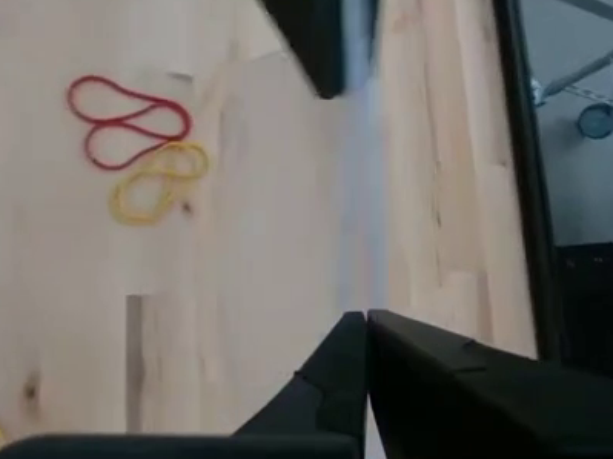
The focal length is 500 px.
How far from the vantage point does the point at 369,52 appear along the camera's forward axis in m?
0.111

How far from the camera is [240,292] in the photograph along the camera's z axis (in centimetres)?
34.3

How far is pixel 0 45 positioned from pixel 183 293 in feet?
0.620

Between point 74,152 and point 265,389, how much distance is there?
19.7 cm

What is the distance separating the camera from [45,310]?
0.951 ft

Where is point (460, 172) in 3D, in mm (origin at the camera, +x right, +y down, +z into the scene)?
(140, -52, 454)

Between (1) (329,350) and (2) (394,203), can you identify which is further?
(2) (394,203)

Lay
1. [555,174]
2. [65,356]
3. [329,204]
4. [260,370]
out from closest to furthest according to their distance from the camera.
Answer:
[65,356] → [260,370] → [329,204] → [555,174]

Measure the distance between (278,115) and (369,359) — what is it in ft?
1.060

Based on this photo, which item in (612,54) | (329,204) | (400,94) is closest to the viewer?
(329,204)

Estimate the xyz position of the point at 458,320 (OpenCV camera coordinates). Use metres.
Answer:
(0.130, 0.078, 0.421)

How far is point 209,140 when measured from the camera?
1.165 feet

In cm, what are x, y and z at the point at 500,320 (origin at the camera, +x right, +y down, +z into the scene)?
(17.4, 8.2, 44.1)

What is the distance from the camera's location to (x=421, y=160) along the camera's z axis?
437 mm

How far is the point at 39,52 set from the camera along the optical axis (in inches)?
12.50

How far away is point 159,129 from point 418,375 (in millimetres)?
305

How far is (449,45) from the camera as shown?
482mm

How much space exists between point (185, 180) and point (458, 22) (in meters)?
0.327

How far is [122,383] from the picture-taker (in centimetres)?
30.0

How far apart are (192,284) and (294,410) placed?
27.6 cm

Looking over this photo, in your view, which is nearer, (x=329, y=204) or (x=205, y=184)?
(x=205, y=184)

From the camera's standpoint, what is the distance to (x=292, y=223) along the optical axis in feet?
1.216
